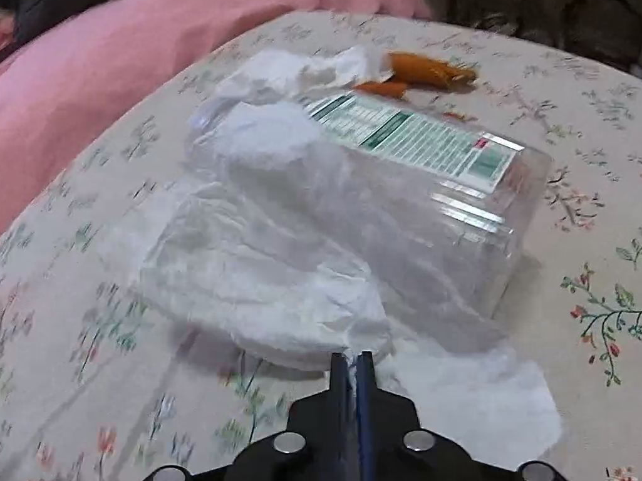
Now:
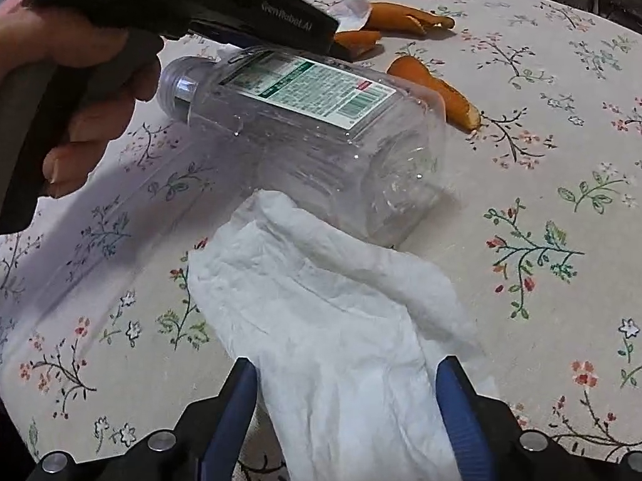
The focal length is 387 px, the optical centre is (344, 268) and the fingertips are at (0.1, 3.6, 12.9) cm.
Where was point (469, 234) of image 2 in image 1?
[553, 307]
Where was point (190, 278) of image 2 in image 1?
[247, 382]
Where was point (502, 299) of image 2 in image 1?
[596, 369]
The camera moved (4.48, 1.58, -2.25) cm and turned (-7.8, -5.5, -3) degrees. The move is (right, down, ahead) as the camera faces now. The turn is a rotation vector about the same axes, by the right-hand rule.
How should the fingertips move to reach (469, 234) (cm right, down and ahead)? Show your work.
In image 1: (553, 307)
Lens distortion: too large to triangulate
Depth ≈ 15.3 cm
Right of the camera ≈ 5.1 cm
Down from the camera ≈ -1.4 cm
From the fingertips = (right, down, depth) - fingertips = (5.1, -1.4, 15.3) - (0.1, 3.6, 12.9) = (5.0, -5.0, 2.4) cm
Is that point where the fingertips would close? no
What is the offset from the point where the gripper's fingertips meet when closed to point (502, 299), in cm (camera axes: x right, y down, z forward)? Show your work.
In image 1: (596, 369)
Lens distortion: too large to triangulate
Depth ≈ 13.7 cm
Right of the camera ≈ 5.9 cm
Down from the camera ≈ 1.2 cm
From the fingertips = (right, down, depth) - fingertips = (5.9, 1.2, 13.7) - (0.1, 3.6, 12.9) = (5.8, -2.4, 0.8) cm
Is that point where the fingertips would close? no
